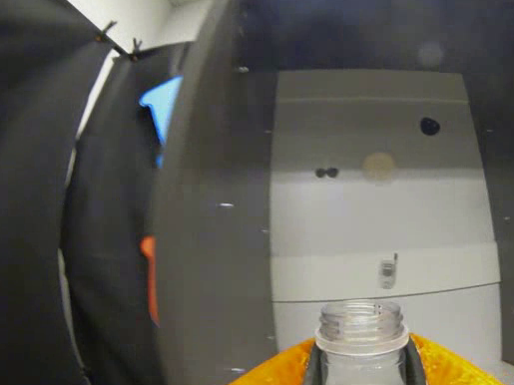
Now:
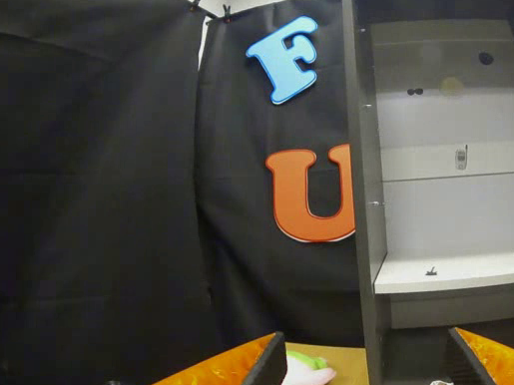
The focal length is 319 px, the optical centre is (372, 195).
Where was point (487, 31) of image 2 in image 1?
[434, 88]
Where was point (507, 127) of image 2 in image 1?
[453, 225]
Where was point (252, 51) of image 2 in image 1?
[146, 99]
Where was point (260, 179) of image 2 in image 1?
[135, 265]
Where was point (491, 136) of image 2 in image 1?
[431, 239]
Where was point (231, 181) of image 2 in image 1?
[102, 263]
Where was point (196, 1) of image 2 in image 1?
[105, 29]
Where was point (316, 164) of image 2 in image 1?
hidden
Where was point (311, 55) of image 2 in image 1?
hidden
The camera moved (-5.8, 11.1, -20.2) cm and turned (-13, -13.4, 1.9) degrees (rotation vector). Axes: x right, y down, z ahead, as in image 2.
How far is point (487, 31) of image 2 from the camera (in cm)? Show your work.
Match in image 1: (434, 88)
Lens distortion: too large to triangulate
Depth ≈ 65.4 cm
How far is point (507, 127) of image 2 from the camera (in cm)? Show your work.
Match in image 1: (453, 225)
Lens distortion: too large to triangulate
Depth ≈ 64.5 cm
